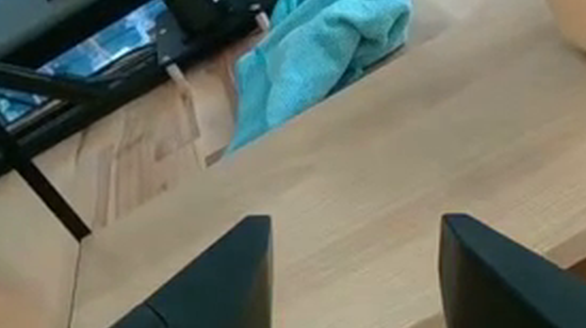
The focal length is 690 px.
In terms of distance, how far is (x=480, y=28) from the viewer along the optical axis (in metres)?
0.39

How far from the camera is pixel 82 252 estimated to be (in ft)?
1.32

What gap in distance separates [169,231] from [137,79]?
15.86 inches

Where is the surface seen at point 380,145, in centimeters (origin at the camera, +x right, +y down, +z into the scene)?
(4.4, -0.9, 34.4)

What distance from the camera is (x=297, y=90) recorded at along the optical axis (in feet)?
1.55

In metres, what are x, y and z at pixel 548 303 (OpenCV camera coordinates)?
(0.027, 0.015, 0.074)

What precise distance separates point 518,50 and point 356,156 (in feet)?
0.34

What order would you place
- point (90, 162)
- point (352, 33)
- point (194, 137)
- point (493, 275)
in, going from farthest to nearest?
1. point (90, 162)
2. point (194, 137)
3. point (352, 33)
4. point (493, 275)

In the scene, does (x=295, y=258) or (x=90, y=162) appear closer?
(x=295, y=258)

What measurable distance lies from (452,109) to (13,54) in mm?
863

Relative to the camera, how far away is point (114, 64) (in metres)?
0.81

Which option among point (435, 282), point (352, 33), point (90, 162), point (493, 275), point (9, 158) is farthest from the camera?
point (90, 162)

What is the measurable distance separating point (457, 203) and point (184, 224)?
0.511 ft

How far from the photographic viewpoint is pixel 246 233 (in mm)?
97

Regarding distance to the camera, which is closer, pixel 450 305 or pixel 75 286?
pixel 450 305

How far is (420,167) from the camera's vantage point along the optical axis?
1.024 ft

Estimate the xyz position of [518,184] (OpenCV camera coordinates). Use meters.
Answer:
(0.089, 0.008, 0.271)

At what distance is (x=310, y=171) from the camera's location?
355mm

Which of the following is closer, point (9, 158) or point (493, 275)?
point (493, 275)

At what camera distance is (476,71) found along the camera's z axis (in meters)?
0.36

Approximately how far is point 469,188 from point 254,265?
0.697 feet

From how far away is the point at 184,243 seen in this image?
35.8 centimetres

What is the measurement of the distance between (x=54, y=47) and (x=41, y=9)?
0.387 ft
